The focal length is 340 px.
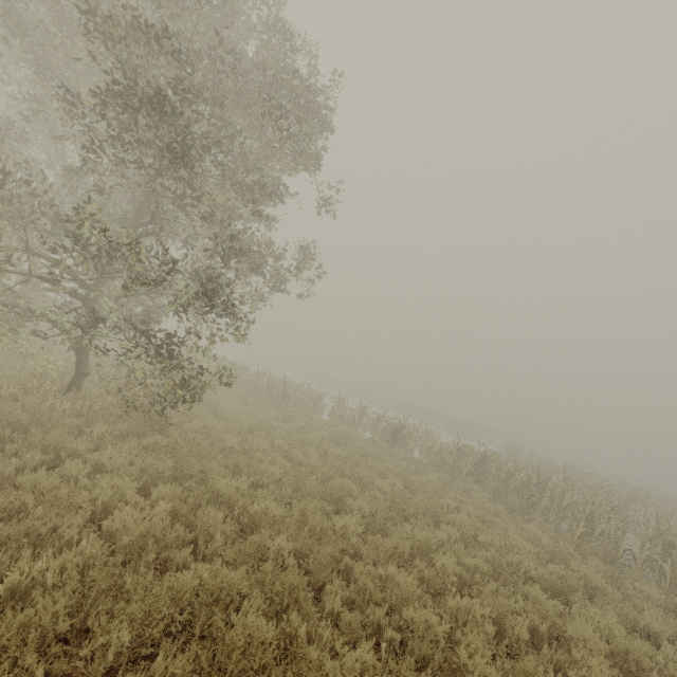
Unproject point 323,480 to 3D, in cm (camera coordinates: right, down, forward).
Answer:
(-42, 389, 926)

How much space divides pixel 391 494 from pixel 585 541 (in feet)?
19.1

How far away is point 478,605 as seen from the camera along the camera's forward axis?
4.93m

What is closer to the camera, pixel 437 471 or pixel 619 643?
pixel 619 643

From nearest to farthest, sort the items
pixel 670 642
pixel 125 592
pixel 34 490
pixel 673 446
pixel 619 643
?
pixel 125 592
pixel 34 490
pixel 619 643
pixel 670 642
pixel 673 446

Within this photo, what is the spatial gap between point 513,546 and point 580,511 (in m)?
5.57

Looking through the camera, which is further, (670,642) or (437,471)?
(437,471)

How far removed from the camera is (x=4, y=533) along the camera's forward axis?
3.36 meters

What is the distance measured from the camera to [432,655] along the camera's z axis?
4297 millimetres

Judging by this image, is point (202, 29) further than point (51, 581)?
Yes

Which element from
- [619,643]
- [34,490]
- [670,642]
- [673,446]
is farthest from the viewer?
[673,446]

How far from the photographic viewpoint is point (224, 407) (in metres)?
13.6

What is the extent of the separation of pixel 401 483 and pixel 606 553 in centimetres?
617

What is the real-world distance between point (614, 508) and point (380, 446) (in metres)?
9.06

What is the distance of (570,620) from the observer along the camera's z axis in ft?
18.4

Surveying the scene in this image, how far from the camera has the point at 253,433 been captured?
40.2 ft

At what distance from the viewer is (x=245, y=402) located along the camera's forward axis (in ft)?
53.7

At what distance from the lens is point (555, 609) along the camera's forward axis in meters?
6.25

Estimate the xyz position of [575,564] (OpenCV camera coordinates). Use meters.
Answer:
(5.61, 5.33, 8.00)

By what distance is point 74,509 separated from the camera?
457 centimetres

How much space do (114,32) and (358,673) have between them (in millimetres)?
9161
